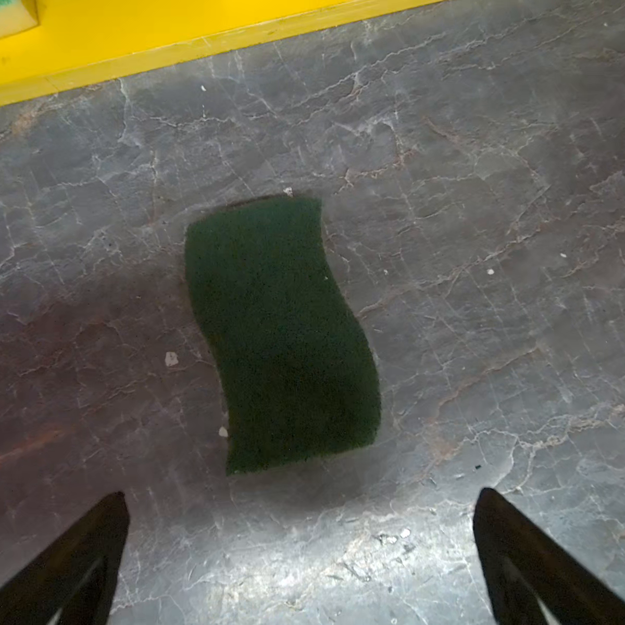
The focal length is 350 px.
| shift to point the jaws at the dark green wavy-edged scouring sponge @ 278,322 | left: 1.0cm, up: 1.3cm |
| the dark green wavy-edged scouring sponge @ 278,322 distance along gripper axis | 7.5cm |
